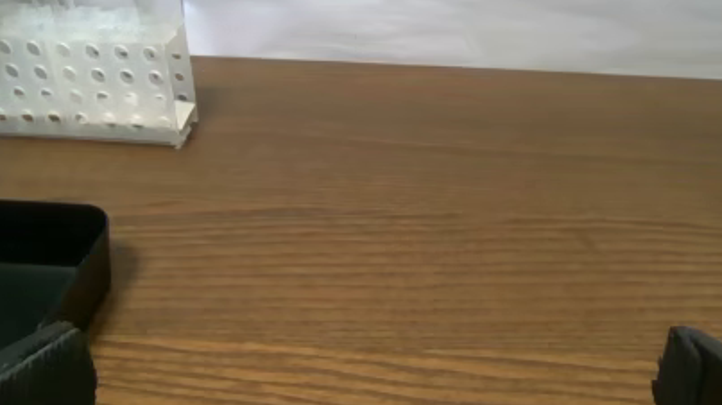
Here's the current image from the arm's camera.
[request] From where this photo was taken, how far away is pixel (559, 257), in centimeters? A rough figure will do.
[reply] Somewhere near 38cm.
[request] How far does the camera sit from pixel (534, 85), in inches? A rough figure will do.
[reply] Roughly 23in from the viewpoint.
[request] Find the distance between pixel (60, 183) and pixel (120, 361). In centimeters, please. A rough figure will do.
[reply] Around 18cm, point to point.
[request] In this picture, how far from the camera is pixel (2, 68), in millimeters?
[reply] About 435mm from the camera.
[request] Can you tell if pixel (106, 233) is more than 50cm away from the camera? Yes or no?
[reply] No
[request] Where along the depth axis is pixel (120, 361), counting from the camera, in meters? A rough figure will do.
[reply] Its depth is about 0.31m.
